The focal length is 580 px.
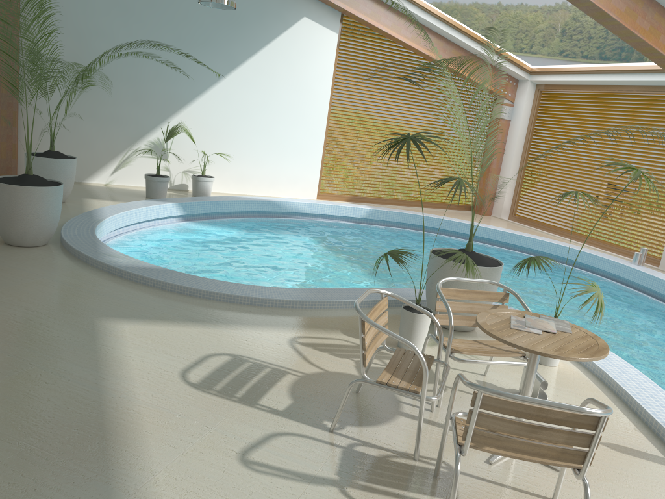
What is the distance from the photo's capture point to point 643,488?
309cm

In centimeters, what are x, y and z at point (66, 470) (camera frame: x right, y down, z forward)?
(-120, 99, 259)

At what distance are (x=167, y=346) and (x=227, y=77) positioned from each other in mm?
7555

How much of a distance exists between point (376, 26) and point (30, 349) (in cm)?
928

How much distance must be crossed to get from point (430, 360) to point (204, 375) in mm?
1421

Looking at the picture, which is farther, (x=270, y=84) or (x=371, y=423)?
(x=270, y=84)

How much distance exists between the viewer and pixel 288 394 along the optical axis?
357 centimetres

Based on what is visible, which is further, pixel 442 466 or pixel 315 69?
pixel 315 69

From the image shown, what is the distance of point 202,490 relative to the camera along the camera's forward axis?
8.46 ft

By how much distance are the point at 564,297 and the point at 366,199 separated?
545cm

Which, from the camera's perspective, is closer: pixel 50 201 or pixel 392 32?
pixel 50 201

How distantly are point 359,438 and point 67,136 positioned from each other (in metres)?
8.49

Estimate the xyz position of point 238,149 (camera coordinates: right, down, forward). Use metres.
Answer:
(-1.78, -1.89, 10.91)

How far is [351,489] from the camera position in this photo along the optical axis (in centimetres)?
274

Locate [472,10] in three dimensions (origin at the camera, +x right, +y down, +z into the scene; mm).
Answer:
(4220, -7197, 17366)

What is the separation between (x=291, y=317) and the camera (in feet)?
16.2

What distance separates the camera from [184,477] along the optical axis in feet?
8.71

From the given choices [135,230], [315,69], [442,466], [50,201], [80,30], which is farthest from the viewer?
[315,69]

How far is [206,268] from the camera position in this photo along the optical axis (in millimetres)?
6900

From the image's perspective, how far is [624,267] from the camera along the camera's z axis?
9.18 m

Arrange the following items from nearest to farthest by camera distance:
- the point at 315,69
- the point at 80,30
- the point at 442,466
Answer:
the point at 442,466, the point at 80,30, the point at 315,69

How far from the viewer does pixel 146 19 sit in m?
9.70

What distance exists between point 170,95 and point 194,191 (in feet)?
5.70
